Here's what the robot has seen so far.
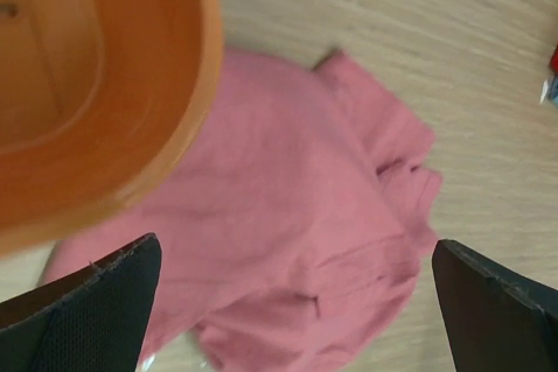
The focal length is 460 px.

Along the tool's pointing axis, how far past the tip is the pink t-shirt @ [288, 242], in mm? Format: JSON {"result_mm": 101}
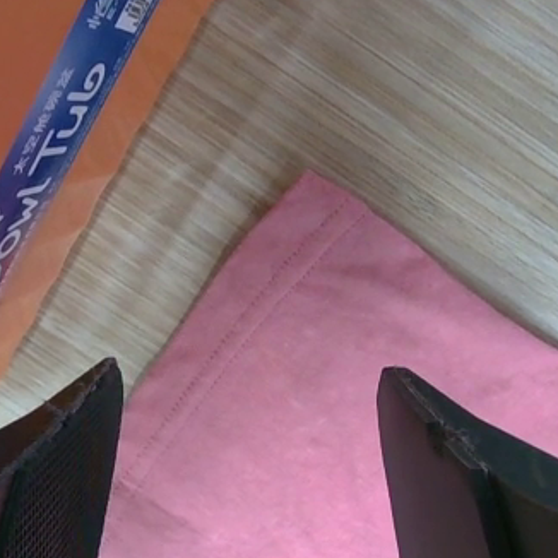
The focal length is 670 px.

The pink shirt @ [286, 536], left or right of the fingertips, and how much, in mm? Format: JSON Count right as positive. {"right_mm": 9}
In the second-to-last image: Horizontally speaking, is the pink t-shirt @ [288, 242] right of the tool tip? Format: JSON {"result": false}
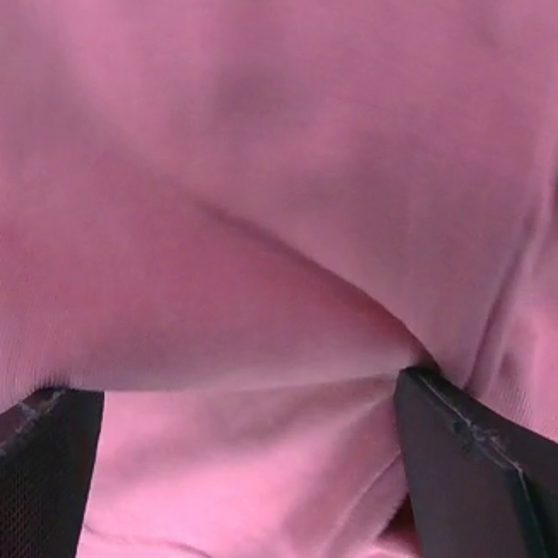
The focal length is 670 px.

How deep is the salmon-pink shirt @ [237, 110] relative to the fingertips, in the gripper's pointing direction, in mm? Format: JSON {"result_mm": 30}
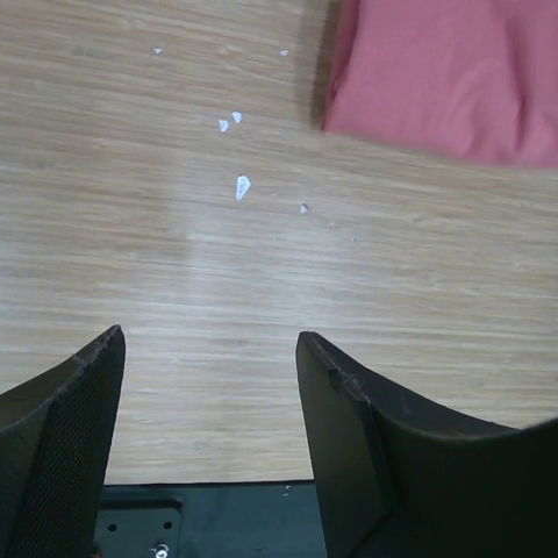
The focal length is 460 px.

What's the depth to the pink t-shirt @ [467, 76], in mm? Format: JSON {"result_mm": 273}
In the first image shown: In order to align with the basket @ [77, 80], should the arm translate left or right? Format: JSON {"result": "left"}
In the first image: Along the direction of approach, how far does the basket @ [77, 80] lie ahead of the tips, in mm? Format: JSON {"result_mm": 144}
